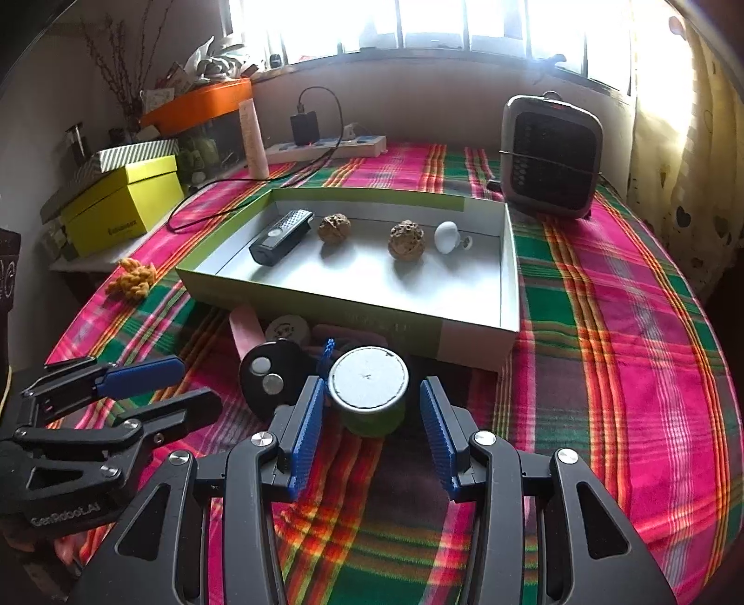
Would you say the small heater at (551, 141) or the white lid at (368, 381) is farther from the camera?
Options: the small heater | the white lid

the small heater

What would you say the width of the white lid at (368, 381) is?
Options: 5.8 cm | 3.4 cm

3.4 cm

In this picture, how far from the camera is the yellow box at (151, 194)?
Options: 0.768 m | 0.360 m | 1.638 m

0.360 m

